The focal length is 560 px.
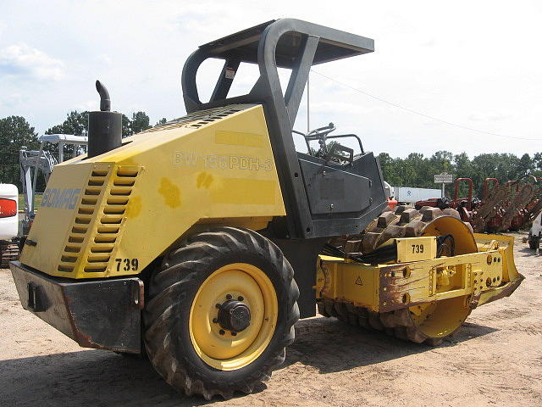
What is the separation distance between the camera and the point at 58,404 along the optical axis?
14.6ft

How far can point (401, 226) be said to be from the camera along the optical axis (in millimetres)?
6141

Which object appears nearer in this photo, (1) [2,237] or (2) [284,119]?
(2) [284,119]

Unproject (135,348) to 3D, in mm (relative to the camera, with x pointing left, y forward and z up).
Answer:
(953, 3984, -1025)

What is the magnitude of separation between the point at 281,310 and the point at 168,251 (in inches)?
43.0

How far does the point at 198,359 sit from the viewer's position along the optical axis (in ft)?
13.8

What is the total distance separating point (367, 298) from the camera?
5531 mm

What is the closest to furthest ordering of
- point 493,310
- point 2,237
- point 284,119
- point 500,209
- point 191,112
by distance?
point 284,119
point 191,112
point 493,310
point 2,237
point 500,209

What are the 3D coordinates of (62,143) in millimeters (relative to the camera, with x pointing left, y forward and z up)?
(5365, 14508, 1534)

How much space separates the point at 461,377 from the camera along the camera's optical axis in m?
5.15

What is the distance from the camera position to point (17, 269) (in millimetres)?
4594

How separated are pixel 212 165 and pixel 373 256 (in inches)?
89.8

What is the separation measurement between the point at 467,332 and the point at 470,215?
1302 centimetres

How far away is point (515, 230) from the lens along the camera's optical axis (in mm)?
22219

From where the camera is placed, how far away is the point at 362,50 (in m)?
5.93

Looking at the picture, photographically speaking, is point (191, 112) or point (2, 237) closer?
point (191, 112)

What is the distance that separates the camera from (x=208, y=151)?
14.6 feet

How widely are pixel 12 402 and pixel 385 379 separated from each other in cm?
315

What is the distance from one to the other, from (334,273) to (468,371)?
1574 millimetres

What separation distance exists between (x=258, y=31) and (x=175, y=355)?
3.14 metres

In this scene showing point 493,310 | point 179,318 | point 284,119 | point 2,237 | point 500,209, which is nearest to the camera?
point 179,318

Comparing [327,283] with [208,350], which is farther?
[327,283]

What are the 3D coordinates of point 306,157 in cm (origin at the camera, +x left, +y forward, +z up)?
(-33, 522, 43)
